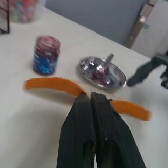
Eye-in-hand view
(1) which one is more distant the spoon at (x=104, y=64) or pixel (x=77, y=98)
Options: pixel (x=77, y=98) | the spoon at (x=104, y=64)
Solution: the spoon at (x=104, y=64)
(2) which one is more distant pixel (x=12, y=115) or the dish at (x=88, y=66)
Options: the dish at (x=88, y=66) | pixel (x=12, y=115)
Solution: the dish at (x=88, y=66)
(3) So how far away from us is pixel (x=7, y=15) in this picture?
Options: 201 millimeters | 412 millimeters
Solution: 412 millimeters
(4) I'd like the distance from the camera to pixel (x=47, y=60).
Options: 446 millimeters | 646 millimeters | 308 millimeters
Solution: 308 millimeters
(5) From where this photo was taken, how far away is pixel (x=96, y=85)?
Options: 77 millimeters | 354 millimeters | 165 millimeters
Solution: 354 millimeters
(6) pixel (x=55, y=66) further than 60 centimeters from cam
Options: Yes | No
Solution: No
